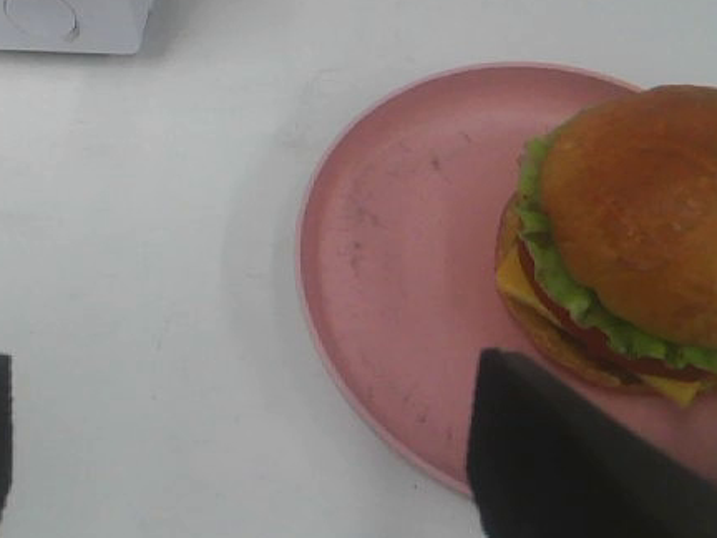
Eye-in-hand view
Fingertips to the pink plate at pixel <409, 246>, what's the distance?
276 millimetres
